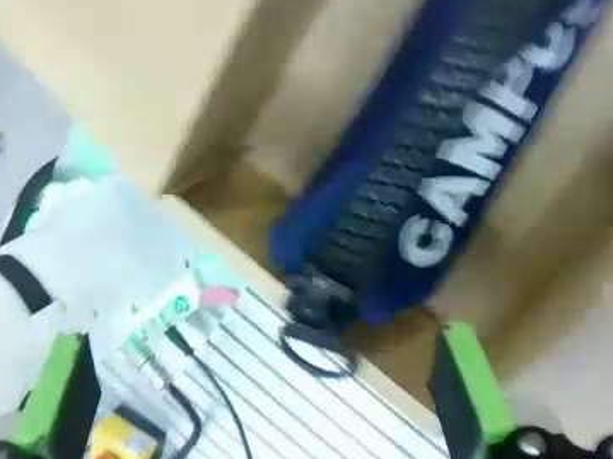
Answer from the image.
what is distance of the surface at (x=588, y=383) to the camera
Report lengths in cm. I'd estimate 33.3 centimetres.
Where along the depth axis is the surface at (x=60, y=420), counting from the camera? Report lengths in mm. 108 millimetres from the camera.
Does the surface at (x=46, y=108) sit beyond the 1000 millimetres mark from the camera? Yes
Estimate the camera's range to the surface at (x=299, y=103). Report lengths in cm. 33.6 centimetres, roughly.
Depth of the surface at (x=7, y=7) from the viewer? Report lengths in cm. Roughly 31.6 centimetres from the viewpoint.
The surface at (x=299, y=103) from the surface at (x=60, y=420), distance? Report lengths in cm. It's about 25.6 centimetres.
